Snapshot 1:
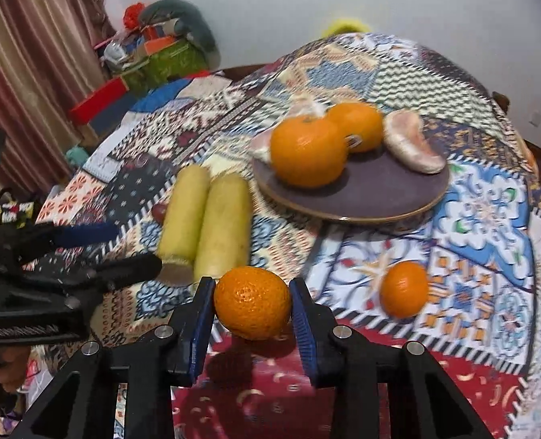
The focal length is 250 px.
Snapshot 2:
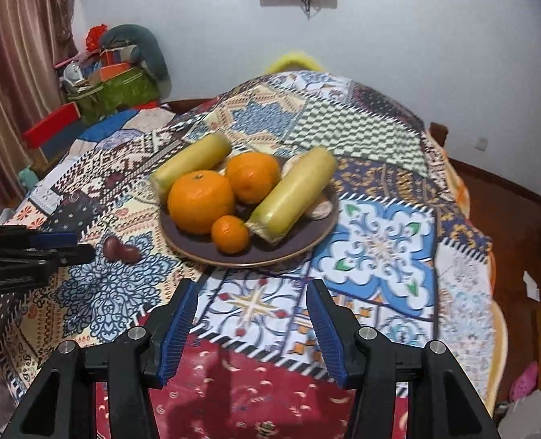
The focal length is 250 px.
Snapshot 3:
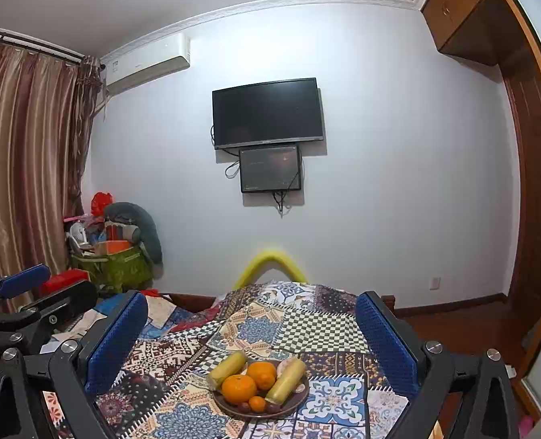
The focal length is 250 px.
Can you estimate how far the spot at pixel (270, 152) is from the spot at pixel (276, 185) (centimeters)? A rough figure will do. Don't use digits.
twenty-one centimetres
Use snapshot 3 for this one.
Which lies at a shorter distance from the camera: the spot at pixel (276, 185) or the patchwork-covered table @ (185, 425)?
the patchwork-covered table @ (185, 425)
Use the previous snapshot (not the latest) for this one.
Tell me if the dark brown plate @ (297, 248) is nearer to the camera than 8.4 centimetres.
no
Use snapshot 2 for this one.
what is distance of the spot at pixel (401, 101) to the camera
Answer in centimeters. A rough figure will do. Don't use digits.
one hundred eighteen centimetres
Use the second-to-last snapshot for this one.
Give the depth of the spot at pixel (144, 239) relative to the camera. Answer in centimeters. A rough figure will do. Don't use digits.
twenty-four centimetres
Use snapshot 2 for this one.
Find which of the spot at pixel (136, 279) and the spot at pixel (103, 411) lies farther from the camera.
the spot at pixel (136, 279)
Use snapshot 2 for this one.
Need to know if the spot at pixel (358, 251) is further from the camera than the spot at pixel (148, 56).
no
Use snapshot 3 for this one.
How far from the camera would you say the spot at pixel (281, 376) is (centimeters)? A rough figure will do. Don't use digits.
forty-one centimetres
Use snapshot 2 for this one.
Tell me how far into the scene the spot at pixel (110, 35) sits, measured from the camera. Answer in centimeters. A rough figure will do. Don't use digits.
one hundred seven centimetres
